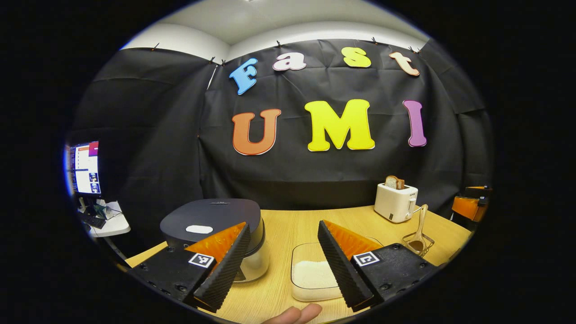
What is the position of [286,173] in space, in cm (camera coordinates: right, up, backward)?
(-0.1, -6.0, -70.9)

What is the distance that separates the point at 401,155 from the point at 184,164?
121.2 cm

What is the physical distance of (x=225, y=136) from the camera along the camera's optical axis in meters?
0.794

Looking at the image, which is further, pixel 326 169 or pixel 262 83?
pixel 262 83

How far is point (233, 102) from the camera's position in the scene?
0.812 meters

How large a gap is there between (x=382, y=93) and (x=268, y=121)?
2.112 ft

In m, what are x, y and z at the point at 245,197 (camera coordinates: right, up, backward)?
(-0.237, -0.222, -0.776)

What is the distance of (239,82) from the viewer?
31.34 inches

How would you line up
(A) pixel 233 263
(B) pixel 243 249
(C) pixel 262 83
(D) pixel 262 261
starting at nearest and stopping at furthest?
(A) pixel 233 263 → (B) pixel 243 249 → (D) pixel 262 261 → (C) pixel 262 83

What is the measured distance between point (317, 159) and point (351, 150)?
168 mm

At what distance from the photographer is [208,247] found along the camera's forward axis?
0.267ft

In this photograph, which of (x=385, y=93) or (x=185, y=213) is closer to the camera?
(x=185, y=213)

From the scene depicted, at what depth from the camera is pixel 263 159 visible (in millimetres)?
742

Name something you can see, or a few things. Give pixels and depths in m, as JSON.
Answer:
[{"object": "closed rice cooker", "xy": [226, 216], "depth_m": 0.247}]

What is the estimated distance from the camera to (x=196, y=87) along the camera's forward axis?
747mm

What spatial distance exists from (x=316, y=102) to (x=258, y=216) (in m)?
0.643

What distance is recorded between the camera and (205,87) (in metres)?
0.816

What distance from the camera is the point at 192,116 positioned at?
0.765m
